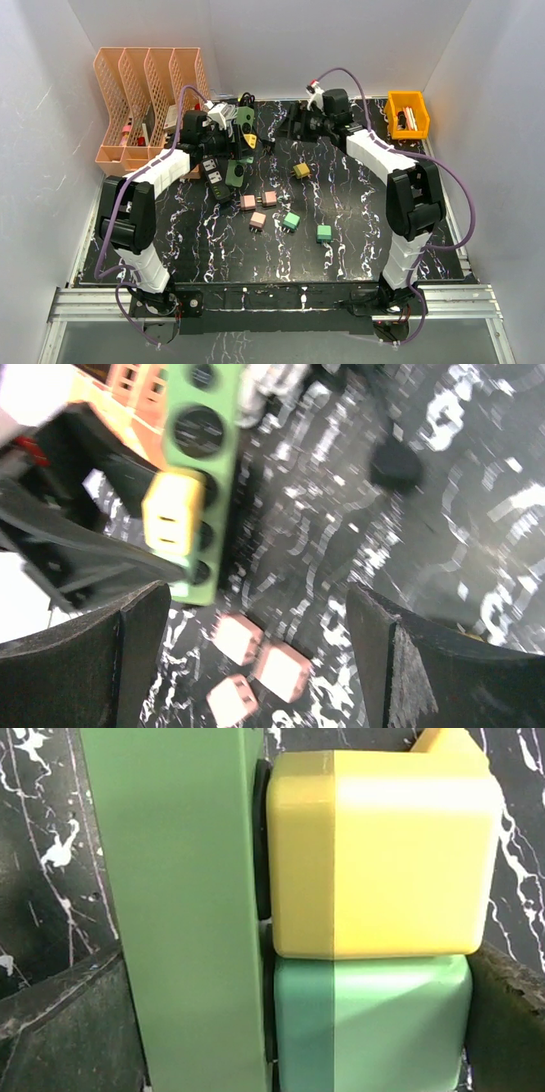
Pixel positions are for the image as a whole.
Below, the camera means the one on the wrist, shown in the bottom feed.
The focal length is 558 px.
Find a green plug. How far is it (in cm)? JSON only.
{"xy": [372, 1026], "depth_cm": 12.0}
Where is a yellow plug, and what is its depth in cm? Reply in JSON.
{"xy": [384, 866], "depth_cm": 10.5}
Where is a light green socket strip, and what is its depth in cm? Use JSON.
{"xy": [166, 872], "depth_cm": 10.1}
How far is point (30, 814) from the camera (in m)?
0.220
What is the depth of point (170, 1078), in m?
0.122
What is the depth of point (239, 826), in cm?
9.8
